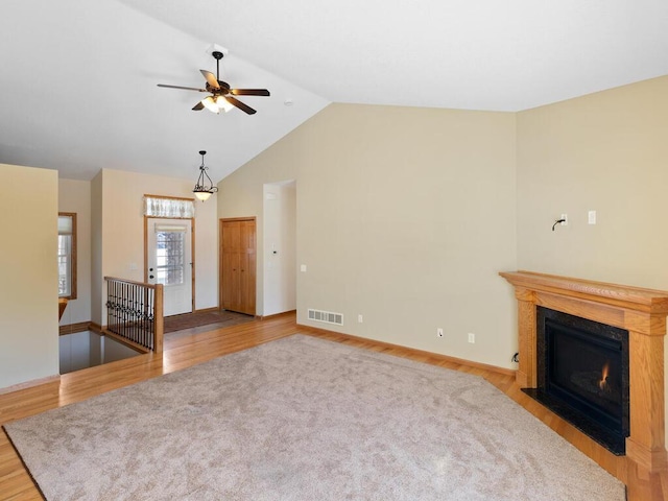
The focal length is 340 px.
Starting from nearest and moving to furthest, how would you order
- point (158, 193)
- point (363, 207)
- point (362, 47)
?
point (362, 47) < point (363, 207) < point (158, 193)

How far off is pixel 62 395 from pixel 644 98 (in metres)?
6.10

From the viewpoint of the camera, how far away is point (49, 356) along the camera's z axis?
4.02m

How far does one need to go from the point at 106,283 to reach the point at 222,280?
228 centimetres

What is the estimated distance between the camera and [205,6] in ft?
9.63

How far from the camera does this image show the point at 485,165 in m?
4.20

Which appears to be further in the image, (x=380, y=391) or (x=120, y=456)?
(x=380, y=391)

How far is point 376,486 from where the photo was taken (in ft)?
7.37

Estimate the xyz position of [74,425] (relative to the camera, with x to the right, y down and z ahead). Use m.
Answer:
(-2.23, 1.50, 2.97)

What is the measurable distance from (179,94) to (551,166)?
15.2ft

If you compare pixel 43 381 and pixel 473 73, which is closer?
pixel 473 73

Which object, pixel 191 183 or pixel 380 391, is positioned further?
pixel 191 183

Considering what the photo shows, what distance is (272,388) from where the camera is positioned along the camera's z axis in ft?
12.1

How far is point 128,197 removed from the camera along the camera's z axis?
21.1 ft

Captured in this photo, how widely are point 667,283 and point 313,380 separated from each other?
331 centimetres

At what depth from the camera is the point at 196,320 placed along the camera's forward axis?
6859 millimetres

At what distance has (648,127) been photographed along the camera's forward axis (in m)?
2.82

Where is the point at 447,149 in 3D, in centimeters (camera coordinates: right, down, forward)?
(147, -131, 448)

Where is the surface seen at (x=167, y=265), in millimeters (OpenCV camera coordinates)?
(-3433, 312, 7109)

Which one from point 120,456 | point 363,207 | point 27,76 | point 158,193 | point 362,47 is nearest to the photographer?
point 120,456

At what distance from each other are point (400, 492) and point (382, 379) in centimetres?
176

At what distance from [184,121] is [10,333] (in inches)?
136

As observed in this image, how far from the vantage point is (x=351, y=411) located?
3.22 meters
